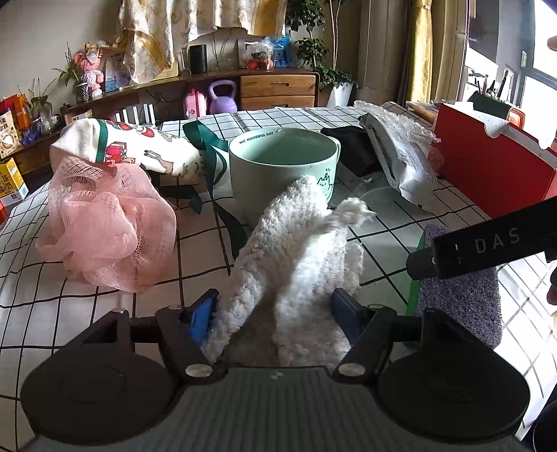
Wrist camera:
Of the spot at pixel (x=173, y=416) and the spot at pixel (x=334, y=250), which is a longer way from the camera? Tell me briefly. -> The spot at pixel (x=334, y=250) is further.
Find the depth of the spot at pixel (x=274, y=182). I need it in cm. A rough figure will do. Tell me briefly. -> Close to 17 cm.
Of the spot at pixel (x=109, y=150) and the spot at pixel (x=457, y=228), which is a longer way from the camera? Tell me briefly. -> The spot at pixel (x=457, y=228), I'd say.
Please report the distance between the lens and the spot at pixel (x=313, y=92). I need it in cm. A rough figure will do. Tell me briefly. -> Roughly 151 cm.
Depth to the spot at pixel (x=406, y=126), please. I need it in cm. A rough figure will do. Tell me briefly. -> Estimated at 27 cm.
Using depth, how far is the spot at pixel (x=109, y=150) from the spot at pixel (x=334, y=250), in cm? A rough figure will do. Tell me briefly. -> 16 cm or so.
